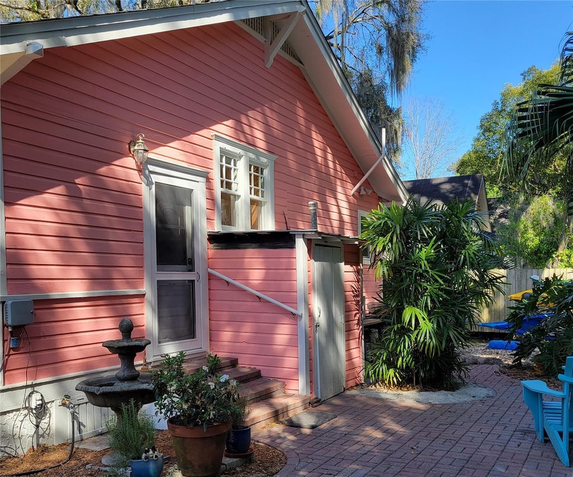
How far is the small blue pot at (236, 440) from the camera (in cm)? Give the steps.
Opposite edges: (239, 427), (239, 454)
Physical size ≈ 24.6 cm
Apparent size = 454 - 427 = 27 px
Focal length ≈ 510 px
Depth = focal length · physical size / apparent size = 510 · 24.6 / 27 = 464.7 cm
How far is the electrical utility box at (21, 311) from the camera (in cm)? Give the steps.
Opposite edges: (3, 313), (34, 313)
Physical size ≈ 27.4 cm
Apparent size = 34 - 3 = 31 px
Depth = focal length · physical size / apparent size = 510 · 27.4 / 31 = 450.8 cm
